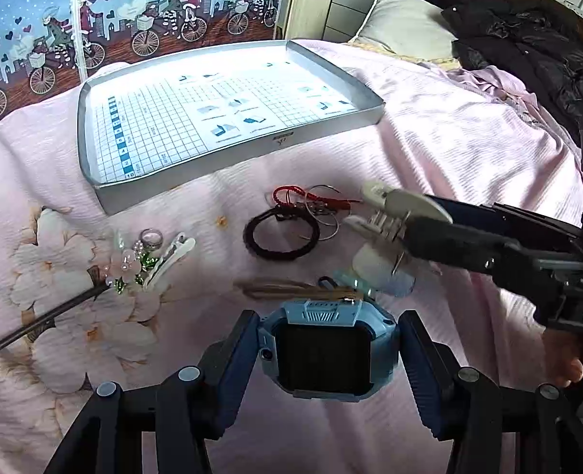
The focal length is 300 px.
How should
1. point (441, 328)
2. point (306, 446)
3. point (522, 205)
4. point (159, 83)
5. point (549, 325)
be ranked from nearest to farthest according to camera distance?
point (549, 325) < point (306, 446) < point (441, 328) < point (522, 205) < point (159, 83)

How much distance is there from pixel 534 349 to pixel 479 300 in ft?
0.244

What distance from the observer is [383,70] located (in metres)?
0.464

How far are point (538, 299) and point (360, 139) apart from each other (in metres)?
0.298

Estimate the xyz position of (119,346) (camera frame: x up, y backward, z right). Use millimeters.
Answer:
(-71, -164, -117)

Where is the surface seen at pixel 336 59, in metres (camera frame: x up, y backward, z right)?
(0.334, -0.480, 0.075)

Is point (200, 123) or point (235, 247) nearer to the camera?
point (235, 247)

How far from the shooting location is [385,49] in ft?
2.347

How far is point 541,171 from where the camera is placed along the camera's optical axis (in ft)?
1.149

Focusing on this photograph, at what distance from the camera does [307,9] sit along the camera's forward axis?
1023 millimetres

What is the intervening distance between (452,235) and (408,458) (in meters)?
0.136

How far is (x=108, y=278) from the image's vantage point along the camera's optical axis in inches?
7.51

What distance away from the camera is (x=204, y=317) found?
0.616ft

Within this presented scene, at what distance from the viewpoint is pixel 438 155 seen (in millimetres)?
341

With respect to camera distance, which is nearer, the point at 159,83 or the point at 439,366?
the point at 439,366

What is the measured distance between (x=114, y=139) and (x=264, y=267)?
0.232 m

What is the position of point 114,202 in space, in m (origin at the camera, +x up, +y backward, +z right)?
(0.029, -0.218, -0.152)

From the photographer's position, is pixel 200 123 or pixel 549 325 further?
pixel 200 123

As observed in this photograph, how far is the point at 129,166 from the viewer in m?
0.260

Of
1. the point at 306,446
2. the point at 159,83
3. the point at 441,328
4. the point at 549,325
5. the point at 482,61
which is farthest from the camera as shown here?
the point at 482,61

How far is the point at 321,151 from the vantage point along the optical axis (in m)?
0.314

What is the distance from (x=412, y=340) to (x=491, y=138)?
0.471 metres

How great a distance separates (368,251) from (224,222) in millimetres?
139
